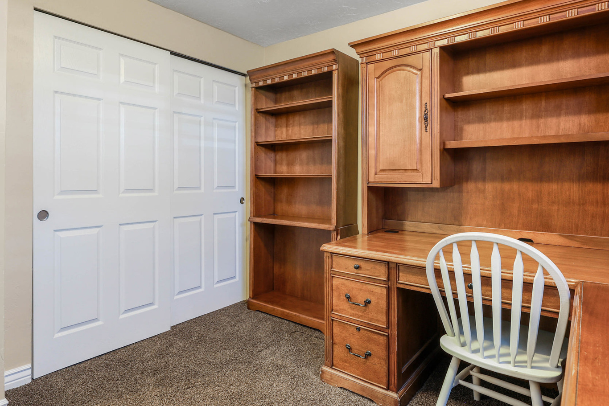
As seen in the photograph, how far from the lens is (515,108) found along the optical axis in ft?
7.91

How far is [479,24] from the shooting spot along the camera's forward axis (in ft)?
7.25

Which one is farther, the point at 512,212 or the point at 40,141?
the point at 512,212

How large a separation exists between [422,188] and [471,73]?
0.79 m

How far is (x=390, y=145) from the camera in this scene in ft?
8.09

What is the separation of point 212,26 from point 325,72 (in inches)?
41.8

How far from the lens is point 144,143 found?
250 cm

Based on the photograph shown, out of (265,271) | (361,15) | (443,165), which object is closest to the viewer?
(443,165)

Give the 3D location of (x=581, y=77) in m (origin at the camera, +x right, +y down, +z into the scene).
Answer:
(1.34, -0.63, 2.03)

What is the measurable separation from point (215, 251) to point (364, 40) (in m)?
2.02

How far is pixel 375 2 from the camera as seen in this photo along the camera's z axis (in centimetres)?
270

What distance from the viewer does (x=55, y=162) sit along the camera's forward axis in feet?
6.63

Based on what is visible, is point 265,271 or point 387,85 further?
point 265,271

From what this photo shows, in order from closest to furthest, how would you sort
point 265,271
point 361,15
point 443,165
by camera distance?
1. point 443,165
2. point 361,15
3. point 265,271

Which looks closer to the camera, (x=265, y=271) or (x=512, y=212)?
(x=512, y=212)

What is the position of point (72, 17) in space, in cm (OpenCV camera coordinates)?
(-142, -114, 205)

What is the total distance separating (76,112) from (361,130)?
72.3 inches

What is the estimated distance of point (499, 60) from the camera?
7.99 ft

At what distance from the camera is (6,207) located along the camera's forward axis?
71.3 inches

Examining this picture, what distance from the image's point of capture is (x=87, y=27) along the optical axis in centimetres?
215

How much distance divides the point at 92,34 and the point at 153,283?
68.8 inches

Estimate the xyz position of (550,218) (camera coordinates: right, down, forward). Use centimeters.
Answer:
(138, 8, 238)

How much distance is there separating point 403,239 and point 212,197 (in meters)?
1.59
